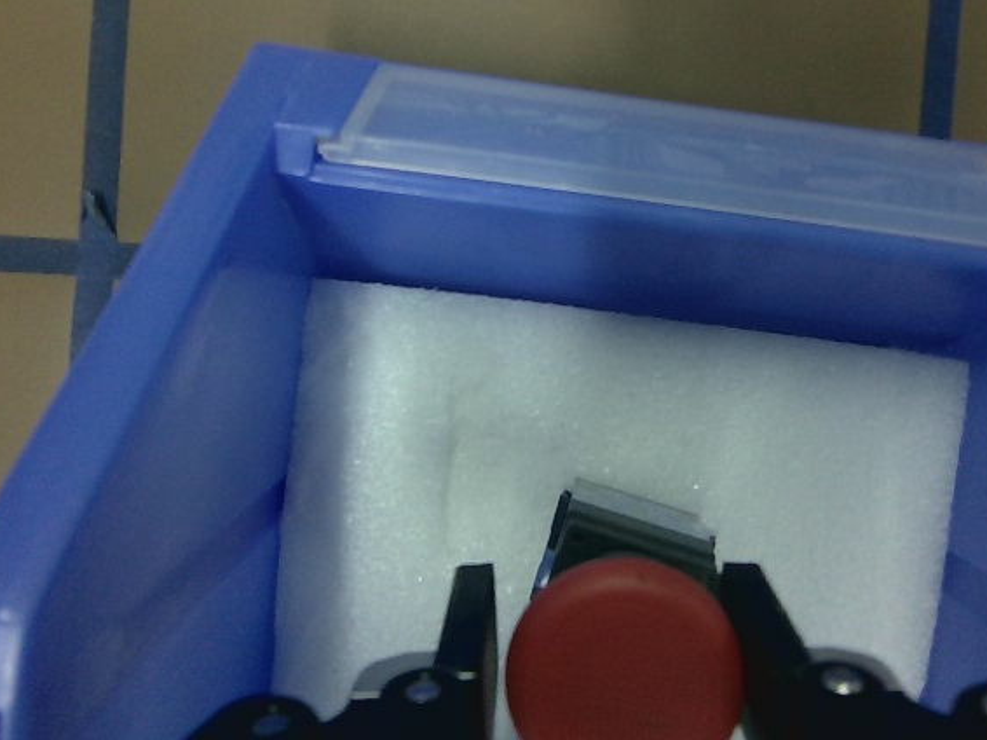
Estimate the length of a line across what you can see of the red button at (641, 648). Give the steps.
Real span: about 3.8 cm
Endpoints: (510, 648), (738, 648)
Span in the image = 738 - 510 = 228 px
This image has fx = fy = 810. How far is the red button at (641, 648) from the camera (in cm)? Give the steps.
Depth = focal length * real span / span in the image = 810 * 3.8 / 228 = 13.5 cm
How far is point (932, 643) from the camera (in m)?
0.210
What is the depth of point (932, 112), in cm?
23.1
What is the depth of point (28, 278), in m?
0.213
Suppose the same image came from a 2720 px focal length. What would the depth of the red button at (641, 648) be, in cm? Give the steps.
Depth = focal length * real span / span in the image = 2720 * 3.8 / 228 = 45.3 cm
